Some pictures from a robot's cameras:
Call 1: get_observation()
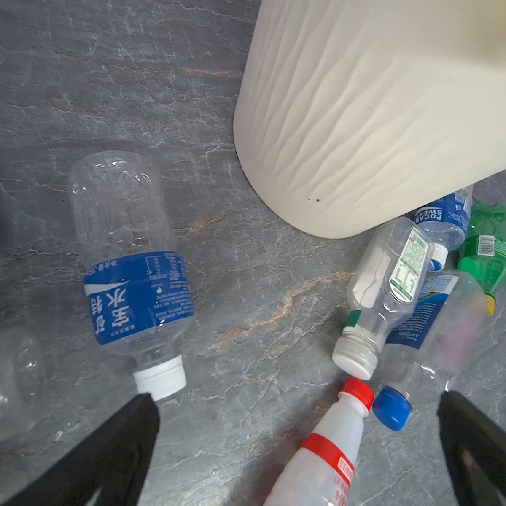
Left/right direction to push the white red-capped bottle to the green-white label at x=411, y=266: right.
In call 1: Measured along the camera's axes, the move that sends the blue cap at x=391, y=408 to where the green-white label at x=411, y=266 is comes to 1 inch to the right, 5 inches up and 1 inch forward.
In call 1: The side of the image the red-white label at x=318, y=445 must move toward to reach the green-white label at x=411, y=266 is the right.
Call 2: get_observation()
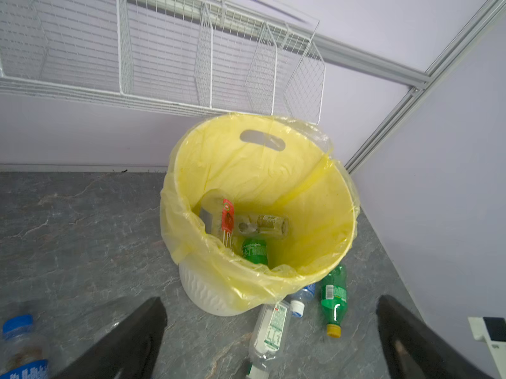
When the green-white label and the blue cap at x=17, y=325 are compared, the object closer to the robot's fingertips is the green-white label.
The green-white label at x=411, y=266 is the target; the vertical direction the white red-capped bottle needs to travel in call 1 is up.
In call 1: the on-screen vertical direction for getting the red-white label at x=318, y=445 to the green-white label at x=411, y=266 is up
